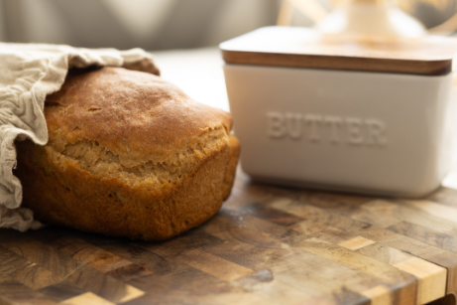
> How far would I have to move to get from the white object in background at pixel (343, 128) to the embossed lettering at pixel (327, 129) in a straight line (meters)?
0.011m
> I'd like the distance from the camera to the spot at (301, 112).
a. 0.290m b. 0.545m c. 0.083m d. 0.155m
b
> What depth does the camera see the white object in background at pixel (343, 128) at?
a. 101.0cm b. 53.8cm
b
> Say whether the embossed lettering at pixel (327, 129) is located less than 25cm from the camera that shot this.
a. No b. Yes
a
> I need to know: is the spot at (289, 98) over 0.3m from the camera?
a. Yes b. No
a
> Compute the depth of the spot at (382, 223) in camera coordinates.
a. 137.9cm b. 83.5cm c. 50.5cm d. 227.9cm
c
